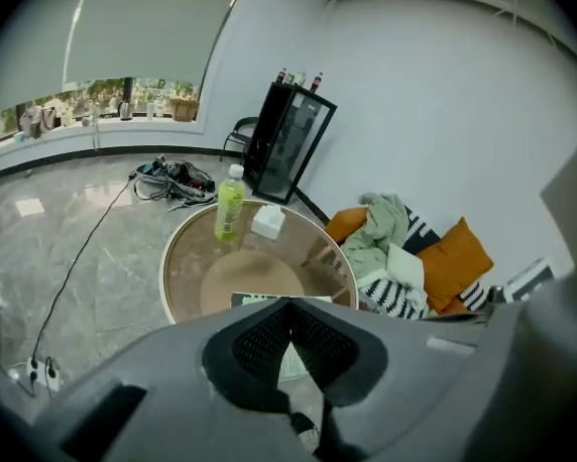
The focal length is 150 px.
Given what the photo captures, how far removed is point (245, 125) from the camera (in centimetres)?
171.8

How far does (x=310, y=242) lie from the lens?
577mm

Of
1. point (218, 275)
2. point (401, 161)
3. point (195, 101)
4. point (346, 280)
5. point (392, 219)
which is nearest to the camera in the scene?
point (218, 275)

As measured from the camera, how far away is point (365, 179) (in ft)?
3.868

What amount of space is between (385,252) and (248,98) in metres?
2.207

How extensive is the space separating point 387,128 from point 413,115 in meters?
0.227

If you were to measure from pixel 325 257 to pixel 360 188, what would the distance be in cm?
96.3

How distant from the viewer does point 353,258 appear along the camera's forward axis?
0.687 metres

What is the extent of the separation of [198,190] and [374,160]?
1.442 meters

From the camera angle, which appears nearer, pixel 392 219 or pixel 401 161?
pixel 392 219

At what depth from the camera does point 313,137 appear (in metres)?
1.186

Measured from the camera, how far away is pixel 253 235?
1.590 ft

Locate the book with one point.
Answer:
[265, 300]

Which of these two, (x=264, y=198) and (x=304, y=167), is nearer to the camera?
(x=304, y=167)

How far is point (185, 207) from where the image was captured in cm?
100.5

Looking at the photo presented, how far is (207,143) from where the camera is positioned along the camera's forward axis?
167.0 cm

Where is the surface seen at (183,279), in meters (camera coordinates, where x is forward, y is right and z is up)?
(0.301, -0.240, -0.114)

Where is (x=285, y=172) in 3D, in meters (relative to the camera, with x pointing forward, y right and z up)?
(1.403, -0.025, 0.560)
